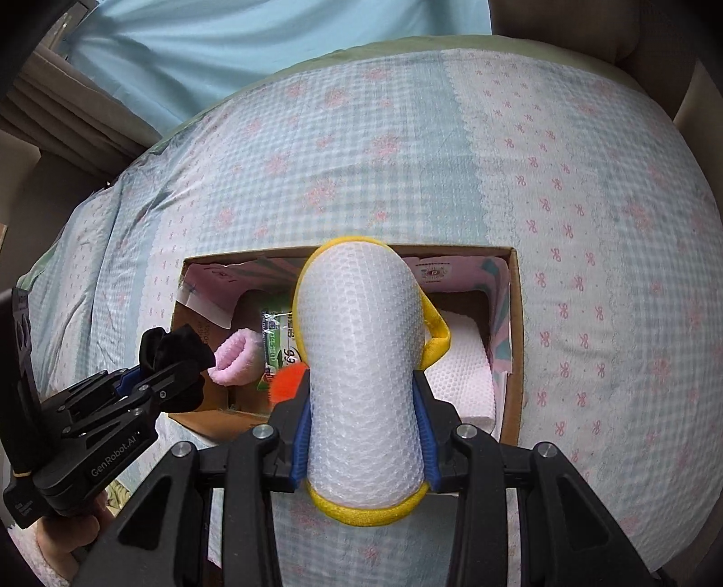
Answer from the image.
width of the white dimpled cloth at [357, 314]	36 mm
the green packet camera range	265 mm
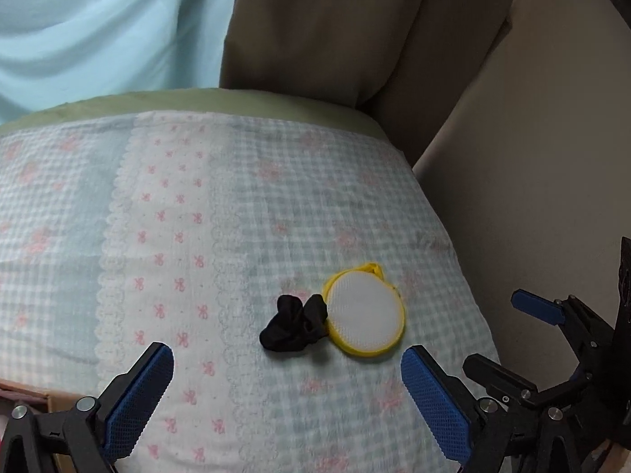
width of the black cloth	56 mm
the black cloth camera range	274 mm
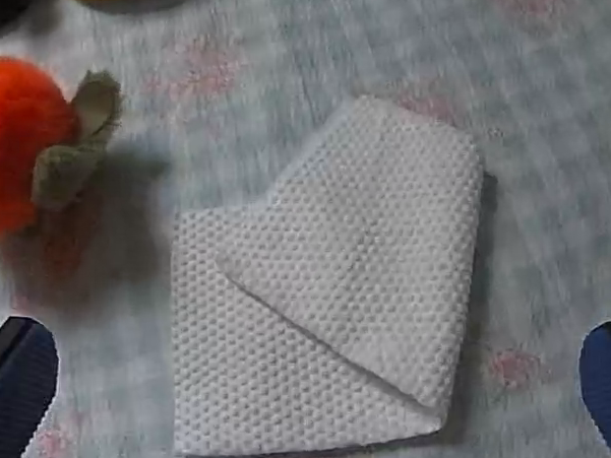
the white dimpled cloth at [320, 300] camera range	219 mm
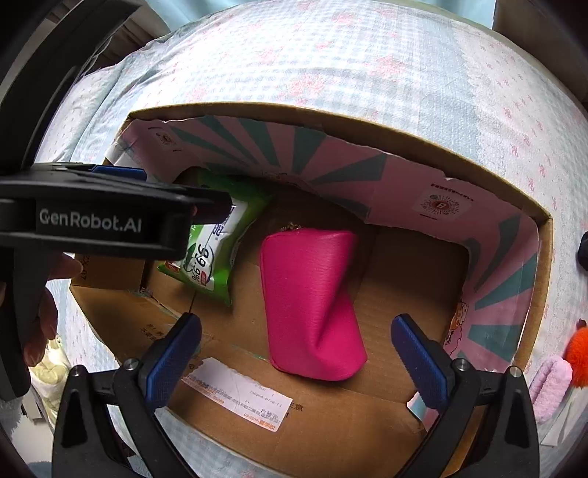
the cardboard box at [356, 427] camera range	108 mm
